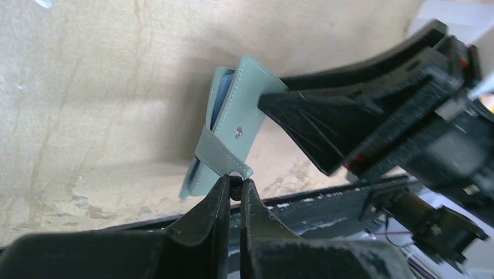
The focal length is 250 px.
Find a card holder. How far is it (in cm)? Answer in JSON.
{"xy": [233, 111], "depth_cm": 17.5}
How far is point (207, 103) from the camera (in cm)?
20.4
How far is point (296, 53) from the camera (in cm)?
22.1
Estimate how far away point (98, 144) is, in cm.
17.9
